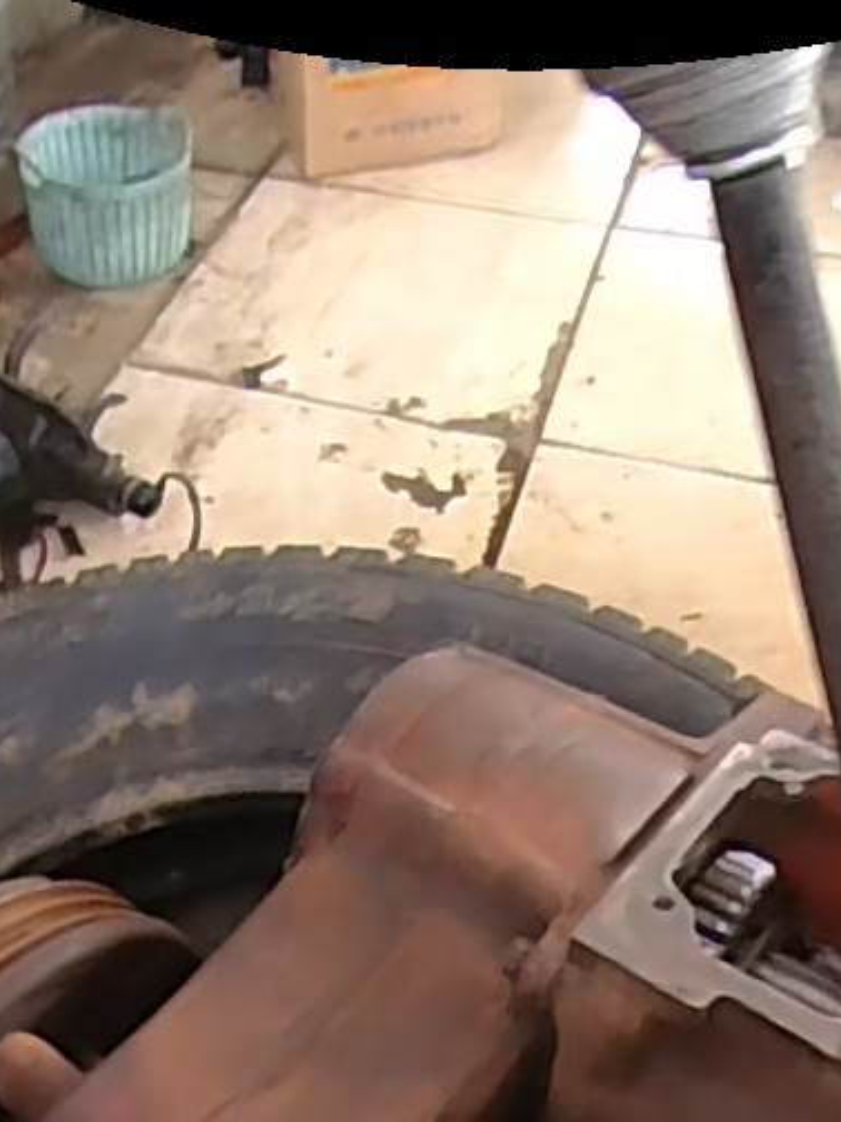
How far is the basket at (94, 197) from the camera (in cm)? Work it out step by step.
Endpoints: (104, 104), (104, 290)
Actual size ~ 19.6 cm
Size in pixels = 290 - 104 = 186 px
Focal length ~ 1310 px
Distance = focal length * actual size / size in pixels = 1310 * 19.6 / 186 = 138.0 cm
